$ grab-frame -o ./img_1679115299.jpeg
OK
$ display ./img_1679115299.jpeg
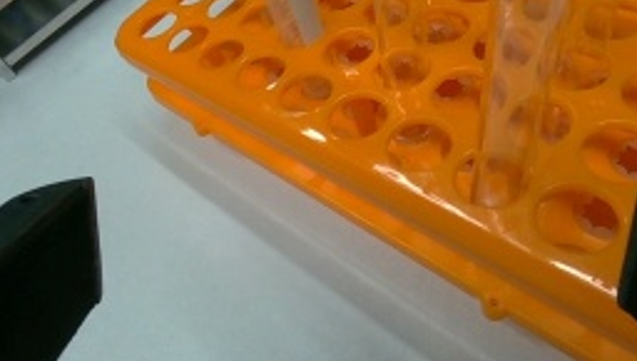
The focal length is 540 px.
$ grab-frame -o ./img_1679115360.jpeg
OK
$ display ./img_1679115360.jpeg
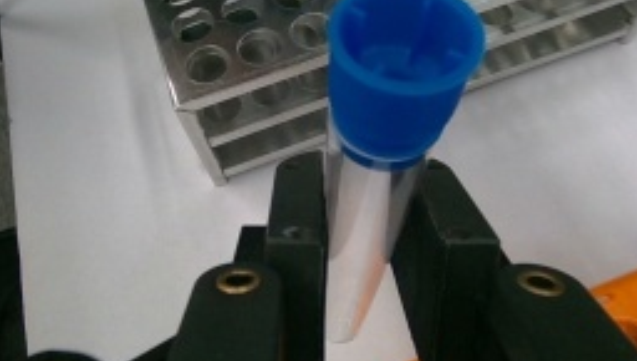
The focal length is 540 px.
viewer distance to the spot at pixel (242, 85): 21.8 centimetres.
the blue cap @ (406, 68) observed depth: 5.6 centimetres.
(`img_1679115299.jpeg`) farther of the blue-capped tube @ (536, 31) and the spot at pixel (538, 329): The spot at pixel (538, 329).
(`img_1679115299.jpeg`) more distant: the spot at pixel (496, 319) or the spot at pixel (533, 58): The spot at pixel (496, 319).
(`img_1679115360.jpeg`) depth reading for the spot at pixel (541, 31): 26.3 centimetres.
